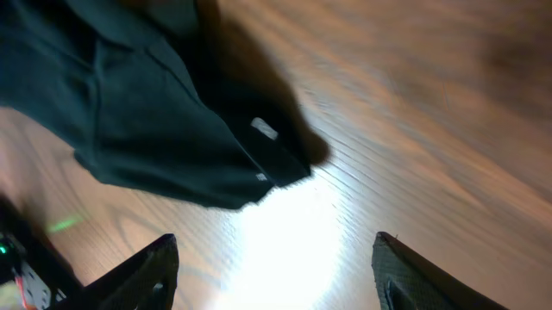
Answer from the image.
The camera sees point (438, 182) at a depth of 0.160 metres.
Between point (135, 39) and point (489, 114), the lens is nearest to point (489, 114).
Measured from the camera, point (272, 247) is 0.225 metres away.
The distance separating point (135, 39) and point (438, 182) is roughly 0.229 metres.
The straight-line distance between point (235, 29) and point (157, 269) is 0.170 metres.
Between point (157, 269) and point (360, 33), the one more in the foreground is point (157, 269).
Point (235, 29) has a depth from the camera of 0.198 metres.
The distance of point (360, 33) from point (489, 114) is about 0.081 metres.
